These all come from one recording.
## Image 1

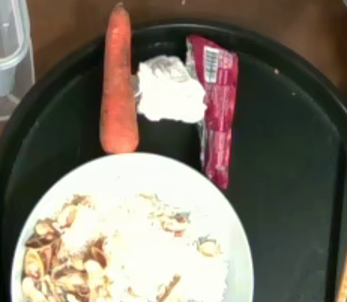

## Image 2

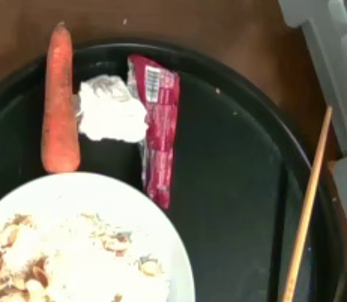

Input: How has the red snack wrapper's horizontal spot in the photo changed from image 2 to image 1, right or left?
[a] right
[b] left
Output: [a]
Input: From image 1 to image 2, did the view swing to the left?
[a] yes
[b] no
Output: [b]
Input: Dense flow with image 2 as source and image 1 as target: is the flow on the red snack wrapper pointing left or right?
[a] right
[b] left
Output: [a]
